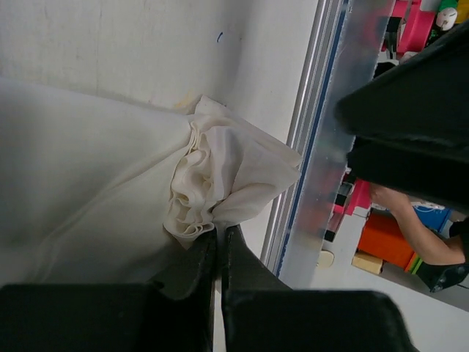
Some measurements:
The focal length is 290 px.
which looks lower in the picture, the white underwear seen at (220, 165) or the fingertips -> The fingertips.
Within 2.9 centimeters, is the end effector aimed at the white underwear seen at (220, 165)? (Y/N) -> N.
